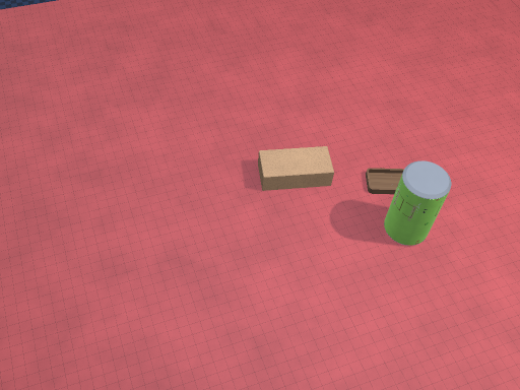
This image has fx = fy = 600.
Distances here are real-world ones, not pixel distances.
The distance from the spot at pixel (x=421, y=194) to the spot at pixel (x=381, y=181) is 0.165 m.
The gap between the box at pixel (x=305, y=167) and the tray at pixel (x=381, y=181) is 0.058 m.
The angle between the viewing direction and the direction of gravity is 37 deg.
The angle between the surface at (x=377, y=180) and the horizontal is 0 deg.
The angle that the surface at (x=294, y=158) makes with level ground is 0 deg.
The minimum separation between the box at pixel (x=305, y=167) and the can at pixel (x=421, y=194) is 0.099 m.
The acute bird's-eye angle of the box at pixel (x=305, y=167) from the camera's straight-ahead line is 78 deg.
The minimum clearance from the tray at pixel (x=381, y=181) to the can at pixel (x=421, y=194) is 0.031 m.
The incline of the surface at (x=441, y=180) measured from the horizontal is 0 deg.
